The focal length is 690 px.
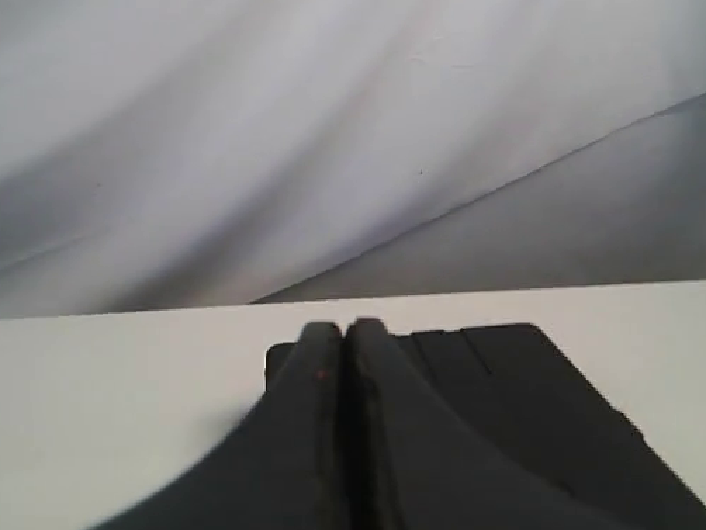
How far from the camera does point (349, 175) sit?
0.957 metres

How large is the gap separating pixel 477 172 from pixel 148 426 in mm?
606

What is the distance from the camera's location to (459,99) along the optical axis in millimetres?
930

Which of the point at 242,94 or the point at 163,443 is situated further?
the point at 242,94

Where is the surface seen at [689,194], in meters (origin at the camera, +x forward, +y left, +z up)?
(1.011, -0.484, 0.102)

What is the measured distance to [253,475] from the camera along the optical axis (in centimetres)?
7.1

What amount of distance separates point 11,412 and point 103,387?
6.9 centimetres

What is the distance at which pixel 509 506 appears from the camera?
0.065m

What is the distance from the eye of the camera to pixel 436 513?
2.47 inches

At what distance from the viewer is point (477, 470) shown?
0.073 meters

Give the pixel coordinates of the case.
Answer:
(552, 401)

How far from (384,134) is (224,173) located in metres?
0.228

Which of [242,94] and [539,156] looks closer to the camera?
[242,94]

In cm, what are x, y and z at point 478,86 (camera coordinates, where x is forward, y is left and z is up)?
(92.6, -17.0, 24.1)

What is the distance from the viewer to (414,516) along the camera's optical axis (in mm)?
62

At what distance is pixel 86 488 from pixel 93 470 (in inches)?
0.70

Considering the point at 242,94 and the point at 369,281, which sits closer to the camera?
the point at 242,94

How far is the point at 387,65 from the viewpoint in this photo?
35.63 inches
